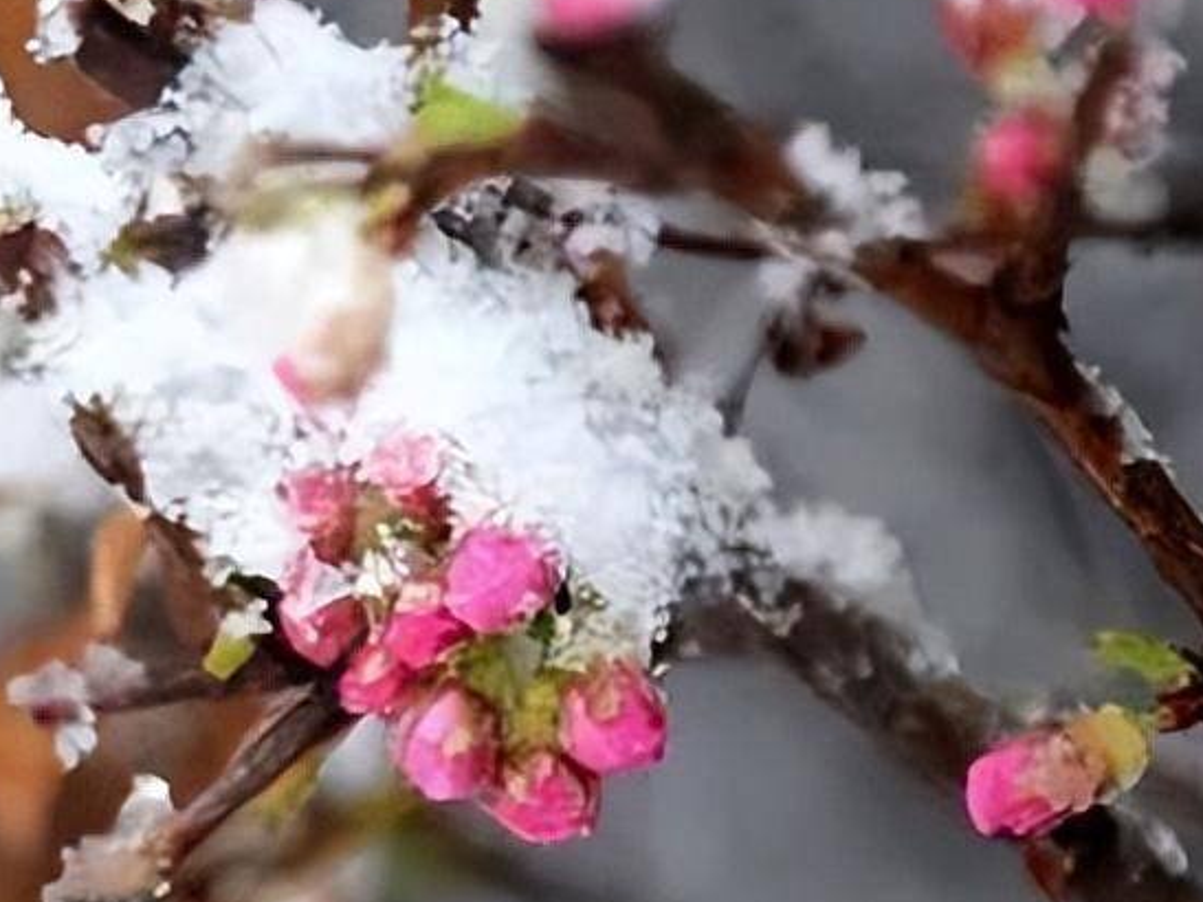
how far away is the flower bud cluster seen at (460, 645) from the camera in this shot 18.7 centimetres
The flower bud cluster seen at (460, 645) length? 2.5 centimetres
